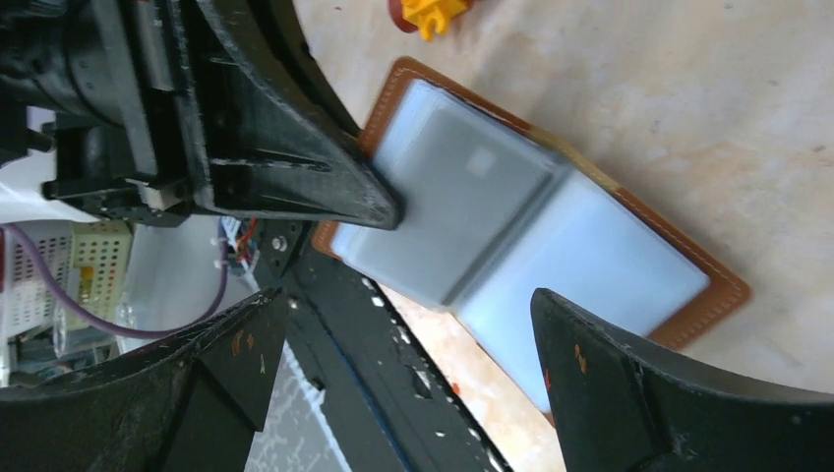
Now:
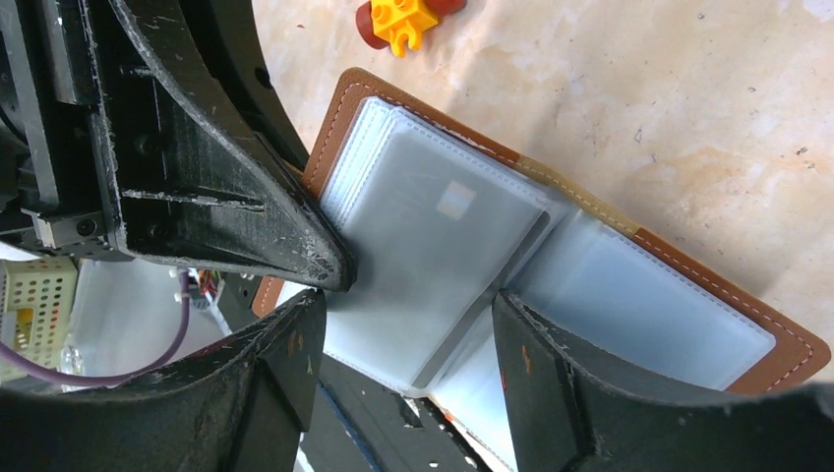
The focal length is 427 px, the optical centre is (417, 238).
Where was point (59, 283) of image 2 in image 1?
[116, 245]
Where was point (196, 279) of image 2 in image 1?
[234, 248]
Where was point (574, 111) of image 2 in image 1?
[594, 100]
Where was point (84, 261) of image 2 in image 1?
[137, 226]
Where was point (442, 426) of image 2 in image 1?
[449, 399]
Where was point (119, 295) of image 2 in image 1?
[167, 259]
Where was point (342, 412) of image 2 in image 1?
[360, 379]
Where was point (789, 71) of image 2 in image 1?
[815, 64]
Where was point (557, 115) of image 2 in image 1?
[576, 103]
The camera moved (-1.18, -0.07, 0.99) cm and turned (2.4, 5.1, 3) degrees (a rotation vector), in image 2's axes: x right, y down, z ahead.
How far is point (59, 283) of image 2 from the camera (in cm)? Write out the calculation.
Same point in image 1: (116, 245)
Lens distortion: small
Without the rotation = (116, 245) rotated by (-2.4, -5.1, -3) degrees = (56, 282)
Parallax in x = 56 - 59 = -3 px, too small to triangulate
Depth by eye ≈ 66.1 cm
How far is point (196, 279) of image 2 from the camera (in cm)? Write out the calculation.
Same point in image 1: (234, 248)
Lens distortion: small
Without the rotation = (234, 248) rotated by (-2.4, -5.1, -3) degrees = (188, 278)
Parallax in x = 188 - 196 = -8 px, too small to triangulate
Depth by eye ≈ 42.7 cm
